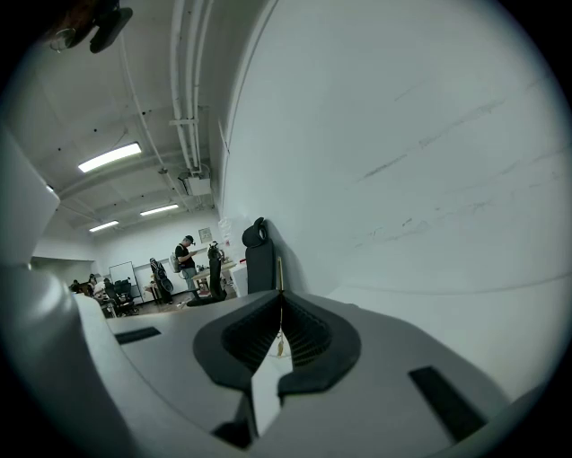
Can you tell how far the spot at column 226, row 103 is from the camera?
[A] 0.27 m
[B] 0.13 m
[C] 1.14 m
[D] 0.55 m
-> C
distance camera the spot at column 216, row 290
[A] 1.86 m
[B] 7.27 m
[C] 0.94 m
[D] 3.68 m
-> A
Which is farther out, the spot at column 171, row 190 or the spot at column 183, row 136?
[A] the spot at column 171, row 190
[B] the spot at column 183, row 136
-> A
